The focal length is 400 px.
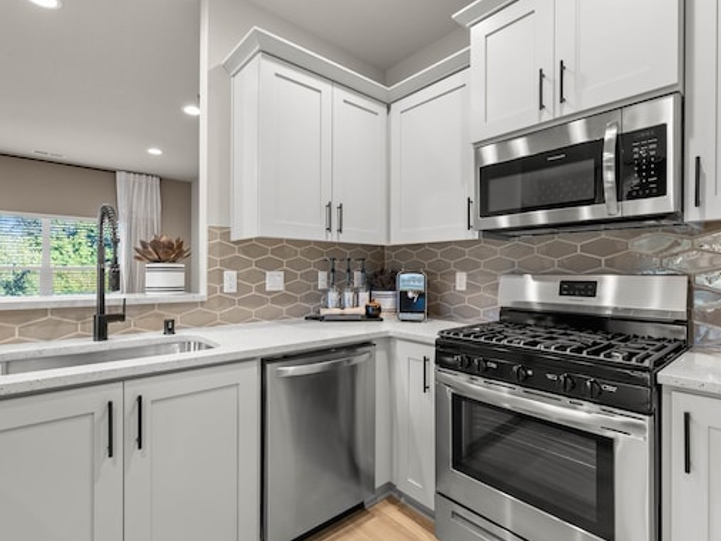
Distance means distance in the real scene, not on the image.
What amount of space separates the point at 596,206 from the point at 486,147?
1.93 ft

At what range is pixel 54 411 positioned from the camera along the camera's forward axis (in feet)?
3.66

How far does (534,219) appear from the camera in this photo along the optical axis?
1793 millimetres

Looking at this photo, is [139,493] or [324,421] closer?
[139,493]

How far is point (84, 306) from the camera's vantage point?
1699 millimetres

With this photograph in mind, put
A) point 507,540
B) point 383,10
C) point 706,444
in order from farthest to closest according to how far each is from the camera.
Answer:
1. point 383,10
2. point 507,540
3. point 706,444

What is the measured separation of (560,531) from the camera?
1.38 m

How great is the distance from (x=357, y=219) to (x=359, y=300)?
53 centimetres

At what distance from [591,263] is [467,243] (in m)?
0.72

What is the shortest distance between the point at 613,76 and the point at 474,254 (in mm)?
1132

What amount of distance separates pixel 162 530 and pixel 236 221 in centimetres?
142

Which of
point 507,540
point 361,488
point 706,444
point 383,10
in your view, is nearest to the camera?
point 706,444

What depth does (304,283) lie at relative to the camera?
2.56 metres

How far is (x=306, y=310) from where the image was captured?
255 cm

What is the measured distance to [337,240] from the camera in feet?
7.63

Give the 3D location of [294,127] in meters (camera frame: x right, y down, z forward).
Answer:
(-0.35, -0.76, 2.14)

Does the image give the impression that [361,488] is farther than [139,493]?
Yes

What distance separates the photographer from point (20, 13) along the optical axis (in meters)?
2.39

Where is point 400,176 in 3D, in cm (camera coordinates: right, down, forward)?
(24, -58, 252)

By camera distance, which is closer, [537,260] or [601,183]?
[601,183]

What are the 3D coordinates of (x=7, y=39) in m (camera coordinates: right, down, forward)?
(-2.38, -1.56, 2.65)

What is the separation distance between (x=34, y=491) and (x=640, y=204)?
2154 mm

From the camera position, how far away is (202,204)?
212 cm
